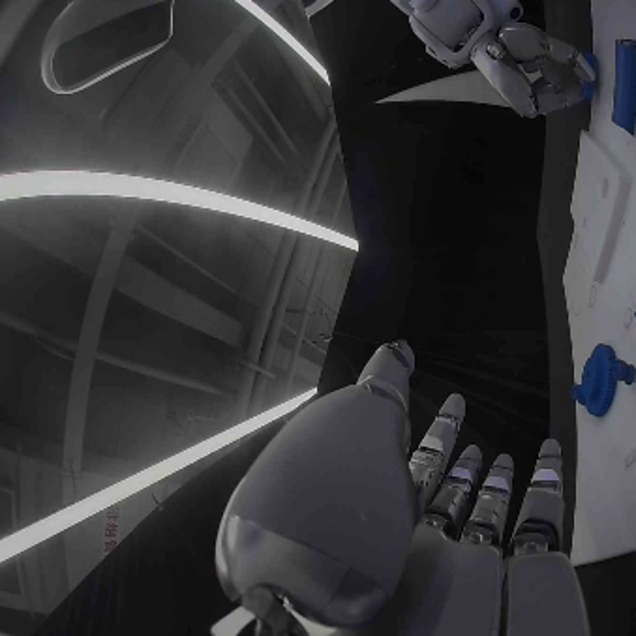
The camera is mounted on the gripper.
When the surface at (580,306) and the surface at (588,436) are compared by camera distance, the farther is the surface at (580,306).
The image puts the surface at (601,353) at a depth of 11 centimetres.
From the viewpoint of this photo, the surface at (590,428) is 12 centimetres away.
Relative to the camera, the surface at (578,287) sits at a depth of 18 centimetres.
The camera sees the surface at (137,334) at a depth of 188 centimetres.
